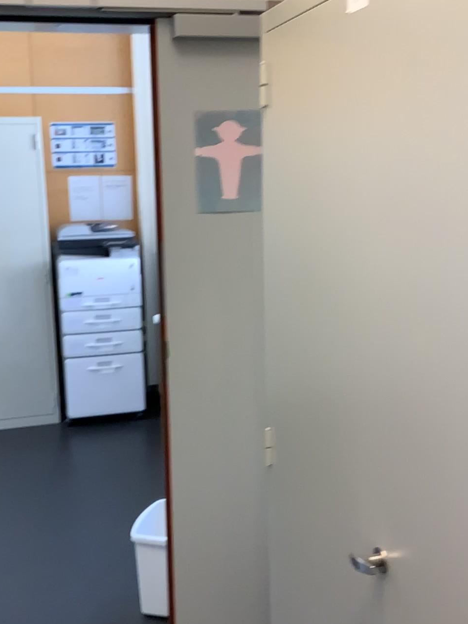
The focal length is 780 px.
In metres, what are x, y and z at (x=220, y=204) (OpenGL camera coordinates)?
(-0.04, 0.33, -2.39)

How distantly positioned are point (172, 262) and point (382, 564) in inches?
51.4

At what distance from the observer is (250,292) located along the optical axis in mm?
2455

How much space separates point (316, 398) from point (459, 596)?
0.50m

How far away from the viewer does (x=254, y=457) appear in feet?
8.52

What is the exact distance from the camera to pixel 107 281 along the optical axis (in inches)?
188

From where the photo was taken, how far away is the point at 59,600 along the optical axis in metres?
2.90

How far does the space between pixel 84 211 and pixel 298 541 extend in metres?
3.49

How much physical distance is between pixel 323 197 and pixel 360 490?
1.70 ft

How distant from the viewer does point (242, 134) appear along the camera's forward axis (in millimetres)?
2392

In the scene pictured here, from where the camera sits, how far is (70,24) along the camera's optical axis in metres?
2.18

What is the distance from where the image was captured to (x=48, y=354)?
4.86 m

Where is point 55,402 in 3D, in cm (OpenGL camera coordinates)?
(-112, -57, -490)

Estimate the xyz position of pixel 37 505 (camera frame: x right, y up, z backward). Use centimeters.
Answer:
(-95, -93, -374)

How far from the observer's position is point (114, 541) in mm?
3364

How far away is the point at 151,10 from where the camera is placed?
2.21 m

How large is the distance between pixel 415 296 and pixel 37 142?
393cm

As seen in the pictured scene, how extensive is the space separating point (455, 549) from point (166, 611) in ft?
5.77
